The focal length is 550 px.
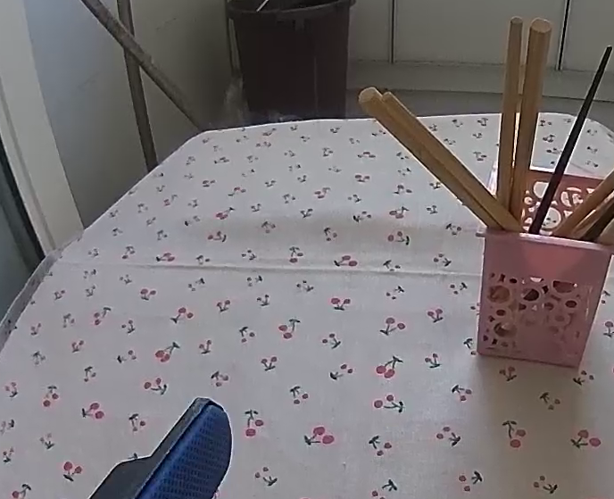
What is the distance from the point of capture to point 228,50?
4.121 ft

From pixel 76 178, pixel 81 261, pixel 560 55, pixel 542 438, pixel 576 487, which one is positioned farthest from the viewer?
pixel 560 55

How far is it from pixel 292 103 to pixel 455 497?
2.986 feet

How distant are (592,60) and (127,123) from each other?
104.1 centimetres

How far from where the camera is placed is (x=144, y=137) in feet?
2.577

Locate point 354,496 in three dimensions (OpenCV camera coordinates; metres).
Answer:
(0.020, 0.129, 0.270)

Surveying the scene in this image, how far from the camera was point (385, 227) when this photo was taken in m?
0.439

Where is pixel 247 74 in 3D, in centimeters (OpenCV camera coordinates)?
(-13.0, -34.4, 106.4)

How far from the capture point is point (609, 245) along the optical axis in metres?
0.251

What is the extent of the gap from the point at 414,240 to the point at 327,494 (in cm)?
22.0

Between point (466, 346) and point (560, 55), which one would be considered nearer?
point (466, 346)

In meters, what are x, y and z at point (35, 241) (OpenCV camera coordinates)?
(-0.265, -0.008, 0.485)

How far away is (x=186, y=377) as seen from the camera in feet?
1.148

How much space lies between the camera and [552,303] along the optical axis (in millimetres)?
286

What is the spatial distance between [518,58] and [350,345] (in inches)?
8.78

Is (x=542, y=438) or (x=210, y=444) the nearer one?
(x=210, y=444)

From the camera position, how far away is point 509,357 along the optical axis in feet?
1.068

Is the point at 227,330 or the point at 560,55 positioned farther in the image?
the point at 560,55

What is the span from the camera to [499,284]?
11.46 inches

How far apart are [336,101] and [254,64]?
0.189 metres

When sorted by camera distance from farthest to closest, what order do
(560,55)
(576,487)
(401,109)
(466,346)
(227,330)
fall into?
1. (560,55)
2. (227,330)
3. (466,346)
4. (576,487)
5. (401,109)

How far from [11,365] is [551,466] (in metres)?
0.378

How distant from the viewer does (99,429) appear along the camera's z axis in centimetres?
32.2
